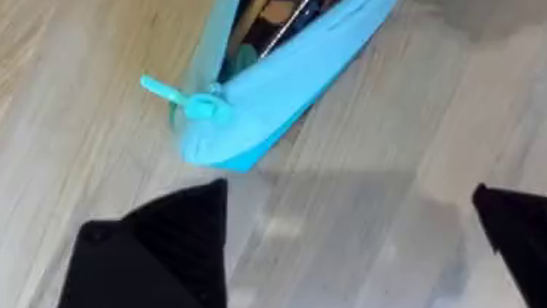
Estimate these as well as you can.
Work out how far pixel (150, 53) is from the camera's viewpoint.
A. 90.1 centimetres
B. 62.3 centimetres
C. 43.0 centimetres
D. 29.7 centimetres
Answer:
C
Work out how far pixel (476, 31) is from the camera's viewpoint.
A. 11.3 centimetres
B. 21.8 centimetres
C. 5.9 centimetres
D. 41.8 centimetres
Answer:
D
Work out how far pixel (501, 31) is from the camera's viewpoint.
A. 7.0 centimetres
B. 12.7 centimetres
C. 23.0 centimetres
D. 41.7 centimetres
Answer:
D
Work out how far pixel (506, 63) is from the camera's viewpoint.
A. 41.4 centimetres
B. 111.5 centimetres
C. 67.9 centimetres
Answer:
A
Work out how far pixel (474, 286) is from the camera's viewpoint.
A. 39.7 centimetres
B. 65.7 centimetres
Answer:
A
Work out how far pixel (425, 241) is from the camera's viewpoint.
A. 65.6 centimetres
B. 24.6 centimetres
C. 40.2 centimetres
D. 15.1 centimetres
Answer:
C
